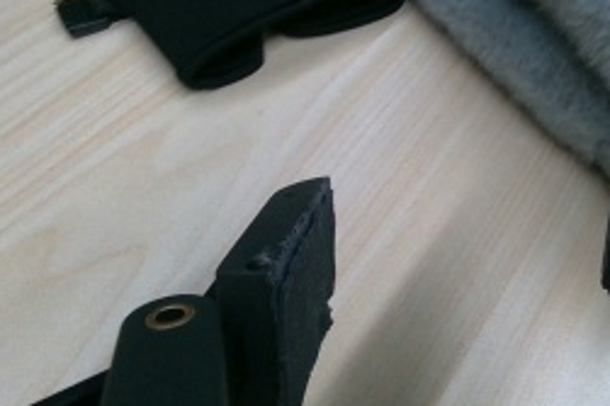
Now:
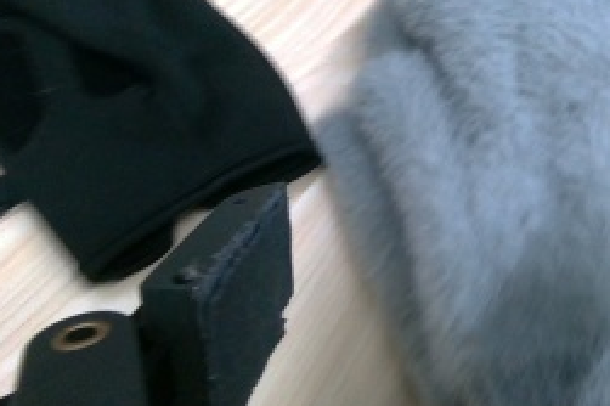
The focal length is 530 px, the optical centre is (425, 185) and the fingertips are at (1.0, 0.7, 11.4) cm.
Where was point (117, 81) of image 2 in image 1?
out of view
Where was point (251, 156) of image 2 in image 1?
out of view
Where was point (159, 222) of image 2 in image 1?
[252, 30]
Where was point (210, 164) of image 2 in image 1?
out of view
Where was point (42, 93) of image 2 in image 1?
out of view
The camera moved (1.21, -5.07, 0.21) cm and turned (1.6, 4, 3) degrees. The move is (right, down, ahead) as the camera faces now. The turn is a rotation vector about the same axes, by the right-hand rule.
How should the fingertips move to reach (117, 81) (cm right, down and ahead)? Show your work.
In image 1: out of view, so can't triangulate
Depth ≈ 17.6 cm
Right of the camera = (x - centre x) × depth / focal length = (117 - 425) × 17.6 / 530 = -10.2 cm
Down from the camera = (y - centre y) × depth / focal length = (81 - 185) × 17.6 / 530 = -3.5 cm
Offset = (right, down, depth) - fingertips = (-10.2, -3.5, 17.6) - (1.0, 0.7, 11.4) = (-11.2, -4.2, 6.2) cm
Between the fingers? no
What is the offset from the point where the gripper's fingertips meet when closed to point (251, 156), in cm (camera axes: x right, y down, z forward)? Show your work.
In image 1: out of view, so can't triangulate
Depth ≈ 17.2 cm
Right of the camera = (x - centre x) × depth / focal length = (251 - 425) × 17.2 / 530 = -5.6 cm
Down from the camera = (y - centre y) × depth / focal length = (156 - 185) × 17.2 / 530 = -0.9 cm
Offset = (right, down, depth) - fingertips = (-5.6, -0.9, 17.2) - (1.0, 0.7, 11.4) = (-6.6, -1.6, 5.8) cm
Between the fingers? no
